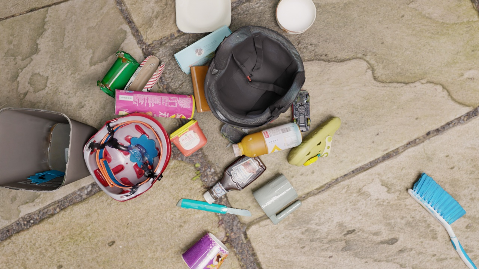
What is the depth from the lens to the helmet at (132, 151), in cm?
94.6
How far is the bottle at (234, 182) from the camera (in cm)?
98.8
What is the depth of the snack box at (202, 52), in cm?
98.8
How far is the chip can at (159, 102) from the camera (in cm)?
95.1
